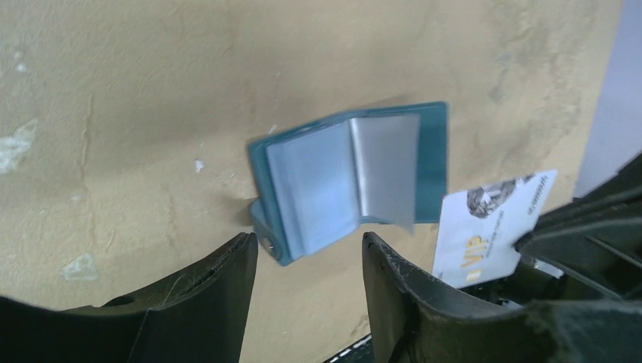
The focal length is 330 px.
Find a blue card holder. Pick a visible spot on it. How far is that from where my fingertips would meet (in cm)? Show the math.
Where the fingertips would meet: at (308, 239), depth ~ 14.8 cm
Blue card holder: at (338, 179), depth ~ 25.7 cm
Forward = object depth - fingertip depth = 25.7 - 14.8 = 10.9 cm
Right of the fingertips ~ 1.7 cm
Down from the fingertips ~ -2.9 cm
Distance = sqrt(forward**2 + right**2 + down**2) = sqrt(10.9**2 + 1.7**2 + (-2.9)**2) = 11.4 cm
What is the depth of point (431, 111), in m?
0.24
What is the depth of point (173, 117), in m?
0.18
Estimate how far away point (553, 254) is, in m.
0.18
